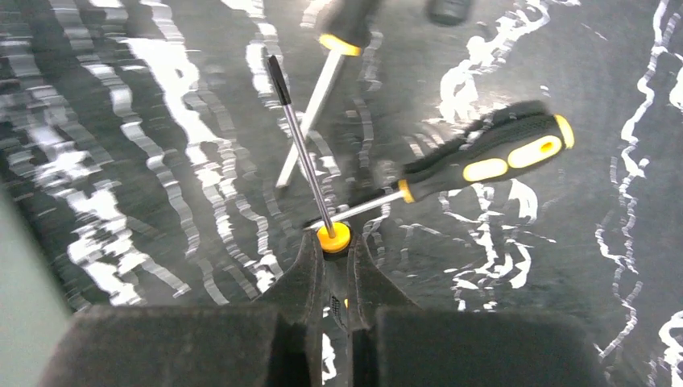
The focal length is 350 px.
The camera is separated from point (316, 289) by 8.8 centimeters.
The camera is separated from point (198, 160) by 21.5 centimeters.
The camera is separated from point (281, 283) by 9.2 centimeters.
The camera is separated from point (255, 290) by 26.1 centimeters.
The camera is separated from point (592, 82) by 16.9 centimeters.
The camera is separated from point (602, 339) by 24.4 centimeters.
